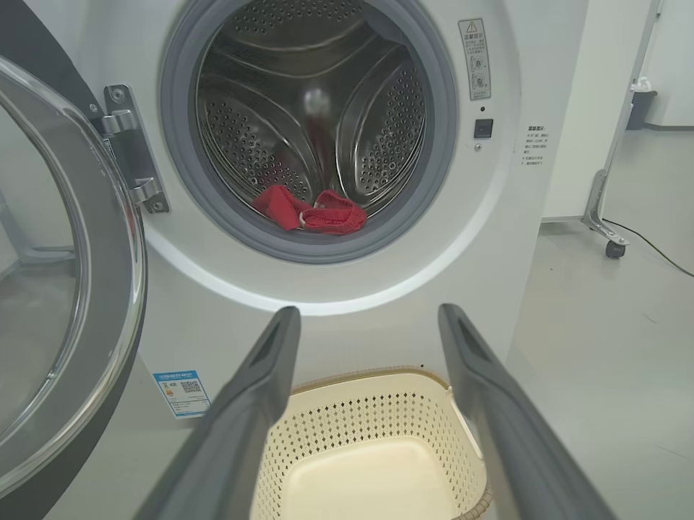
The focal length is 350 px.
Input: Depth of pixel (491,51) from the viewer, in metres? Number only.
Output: 0.343
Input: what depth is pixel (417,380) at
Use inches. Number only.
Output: 19.0
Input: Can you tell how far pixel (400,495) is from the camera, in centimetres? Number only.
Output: 45.4
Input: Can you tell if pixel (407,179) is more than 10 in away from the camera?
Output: Yes.
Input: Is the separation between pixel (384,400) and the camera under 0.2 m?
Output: No.
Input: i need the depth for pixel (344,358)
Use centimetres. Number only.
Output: 53.8
